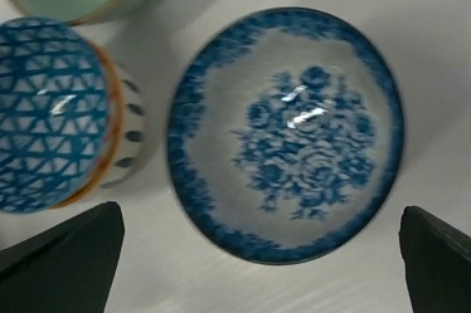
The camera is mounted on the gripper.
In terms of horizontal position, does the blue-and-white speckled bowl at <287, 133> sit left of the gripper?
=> No.
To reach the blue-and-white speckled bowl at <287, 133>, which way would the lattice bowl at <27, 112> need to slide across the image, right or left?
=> right
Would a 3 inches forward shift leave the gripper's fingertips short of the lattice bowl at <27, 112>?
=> Yes.
